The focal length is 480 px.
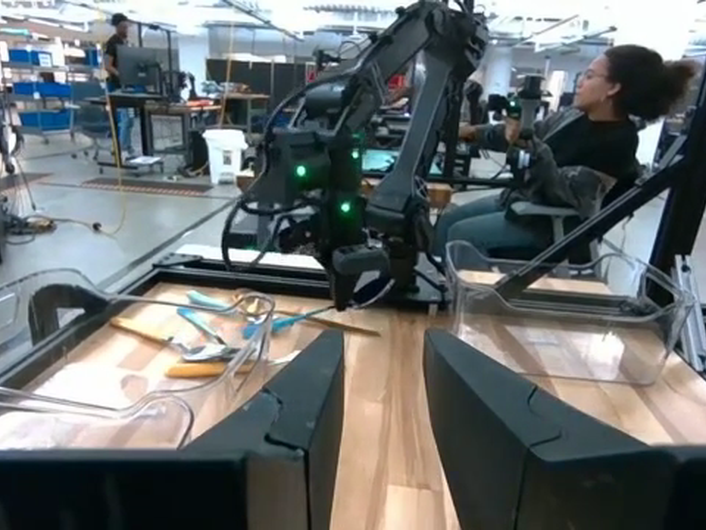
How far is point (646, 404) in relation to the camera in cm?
50.1

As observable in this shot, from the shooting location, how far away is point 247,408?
0.067 metres

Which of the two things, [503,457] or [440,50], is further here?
[440,50]

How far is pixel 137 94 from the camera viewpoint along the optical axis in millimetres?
4879

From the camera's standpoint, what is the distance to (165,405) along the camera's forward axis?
1.475ft

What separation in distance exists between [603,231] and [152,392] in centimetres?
58.4

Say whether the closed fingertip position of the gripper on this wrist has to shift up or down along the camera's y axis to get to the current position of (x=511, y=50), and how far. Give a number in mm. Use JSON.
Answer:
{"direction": "up", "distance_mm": 2046}

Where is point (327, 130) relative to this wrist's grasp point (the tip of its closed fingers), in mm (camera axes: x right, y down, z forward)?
(-36, -164, 400)

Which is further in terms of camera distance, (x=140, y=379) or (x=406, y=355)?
(x=406, y=355)

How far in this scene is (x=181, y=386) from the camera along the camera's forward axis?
47.8 cm

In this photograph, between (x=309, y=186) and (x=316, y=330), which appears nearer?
(x=309, y=186)

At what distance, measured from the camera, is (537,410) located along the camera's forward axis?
67mm

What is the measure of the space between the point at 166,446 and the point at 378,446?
182 mm

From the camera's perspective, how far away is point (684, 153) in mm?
592

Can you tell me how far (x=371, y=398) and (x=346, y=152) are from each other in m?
0.263

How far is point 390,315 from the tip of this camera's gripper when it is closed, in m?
0.558

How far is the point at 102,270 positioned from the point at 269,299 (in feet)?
8.848

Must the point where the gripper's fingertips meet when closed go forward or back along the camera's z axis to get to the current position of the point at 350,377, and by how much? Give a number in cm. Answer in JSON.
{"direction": "forward", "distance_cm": 40.8}

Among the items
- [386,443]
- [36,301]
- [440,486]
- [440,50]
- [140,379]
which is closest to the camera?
[440,486]

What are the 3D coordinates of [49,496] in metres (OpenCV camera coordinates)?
(-0.023, 0.017, 0.034)

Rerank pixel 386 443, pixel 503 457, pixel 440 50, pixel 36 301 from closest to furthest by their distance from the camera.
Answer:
pixel 503 457 → pixel 386 443 → pixel 36 301 → pixel 440 50

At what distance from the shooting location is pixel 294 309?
660mm

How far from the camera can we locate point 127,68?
4821 mm

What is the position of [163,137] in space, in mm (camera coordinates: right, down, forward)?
(-2123, -1427, 5300)

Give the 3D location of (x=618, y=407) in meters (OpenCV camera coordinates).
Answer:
(0.275, 0.147, 0.493)

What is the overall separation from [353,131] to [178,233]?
3413 mm

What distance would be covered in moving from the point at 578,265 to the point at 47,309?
2.283 feet
